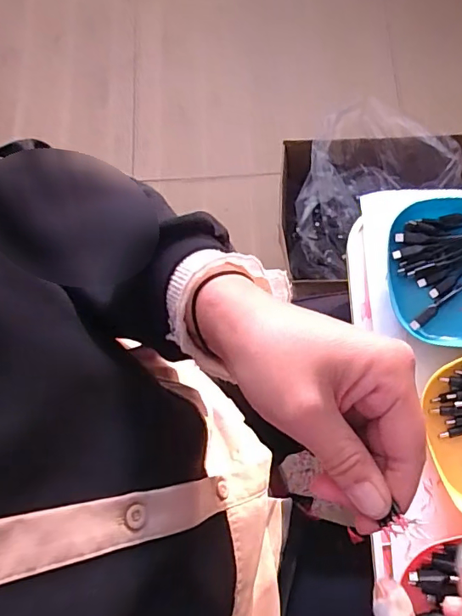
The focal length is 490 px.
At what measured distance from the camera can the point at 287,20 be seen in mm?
1317

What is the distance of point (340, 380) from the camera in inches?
8.07

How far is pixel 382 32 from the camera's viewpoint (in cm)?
127.2

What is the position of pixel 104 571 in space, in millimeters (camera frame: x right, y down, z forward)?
(-51, 120, 231)

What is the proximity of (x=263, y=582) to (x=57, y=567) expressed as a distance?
7.91 inches

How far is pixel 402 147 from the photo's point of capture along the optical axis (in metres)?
0.71

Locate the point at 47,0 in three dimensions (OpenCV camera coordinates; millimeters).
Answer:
(-403, -735, 1355)

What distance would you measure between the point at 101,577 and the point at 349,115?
69.8cm

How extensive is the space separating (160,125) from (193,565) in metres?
1.25

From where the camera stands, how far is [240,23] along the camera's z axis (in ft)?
4.28

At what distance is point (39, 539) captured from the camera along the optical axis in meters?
0.22

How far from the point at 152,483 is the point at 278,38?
1.33 m

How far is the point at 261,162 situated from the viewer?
1376 mm

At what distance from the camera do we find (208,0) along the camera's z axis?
1.28 meters

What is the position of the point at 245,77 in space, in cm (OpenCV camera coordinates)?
(7.0, -59.8, 134.2)

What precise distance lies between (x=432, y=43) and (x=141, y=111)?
2.573 ft

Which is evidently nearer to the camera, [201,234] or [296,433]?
[296,433]

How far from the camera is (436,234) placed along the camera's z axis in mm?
424

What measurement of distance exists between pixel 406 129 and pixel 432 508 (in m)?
0.59
